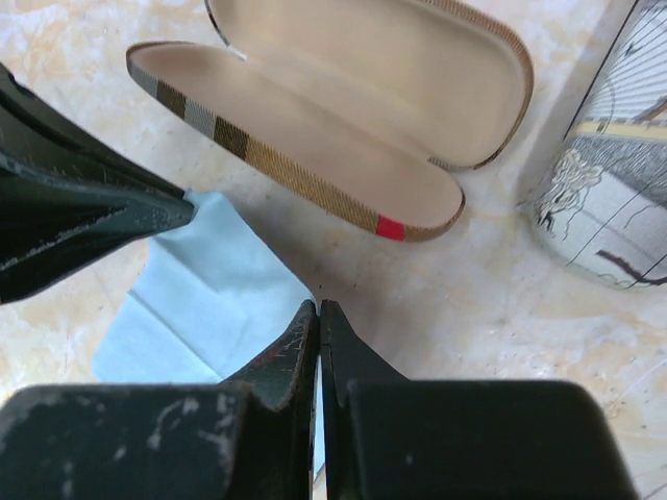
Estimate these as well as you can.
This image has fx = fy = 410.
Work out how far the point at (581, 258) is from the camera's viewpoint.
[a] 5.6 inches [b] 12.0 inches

a

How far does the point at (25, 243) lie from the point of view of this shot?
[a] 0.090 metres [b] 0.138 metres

b

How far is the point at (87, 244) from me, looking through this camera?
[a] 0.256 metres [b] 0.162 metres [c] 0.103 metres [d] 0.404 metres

b

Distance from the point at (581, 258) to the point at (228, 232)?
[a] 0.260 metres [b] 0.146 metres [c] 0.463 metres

b

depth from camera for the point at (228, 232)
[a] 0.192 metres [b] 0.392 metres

a

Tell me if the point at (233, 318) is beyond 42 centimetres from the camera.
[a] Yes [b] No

b

